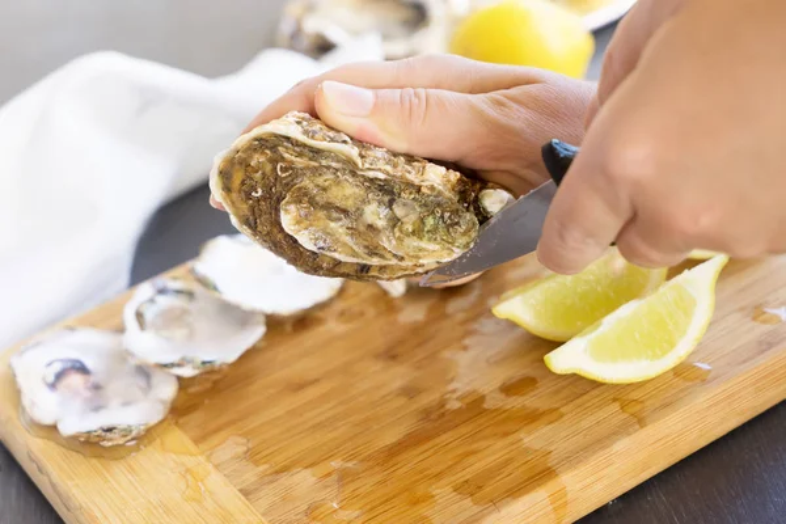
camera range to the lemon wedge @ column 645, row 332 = 46cm.
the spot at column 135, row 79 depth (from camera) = 58cm.
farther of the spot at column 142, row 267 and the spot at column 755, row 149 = The spot at column 142, row 267.
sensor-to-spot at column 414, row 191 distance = 41cm.
